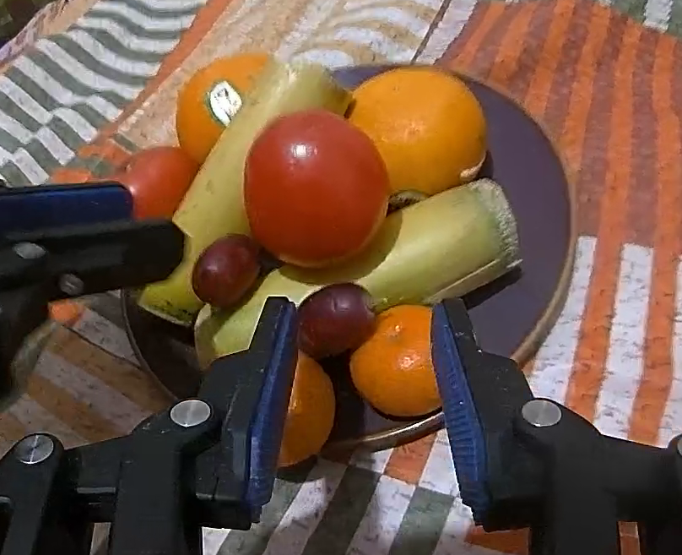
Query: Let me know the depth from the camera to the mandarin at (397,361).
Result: 14.9 cm.
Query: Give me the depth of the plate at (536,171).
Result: 19.6 cm.
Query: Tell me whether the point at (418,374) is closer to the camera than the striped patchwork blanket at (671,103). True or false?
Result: True.
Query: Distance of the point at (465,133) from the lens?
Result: 18.5 cm.
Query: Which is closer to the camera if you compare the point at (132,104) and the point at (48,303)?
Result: The point at (48,303).
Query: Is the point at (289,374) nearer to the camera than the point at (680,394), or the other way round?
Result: The point at (289,374).
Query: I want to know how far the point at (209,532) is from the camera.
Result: 15.7 cm.
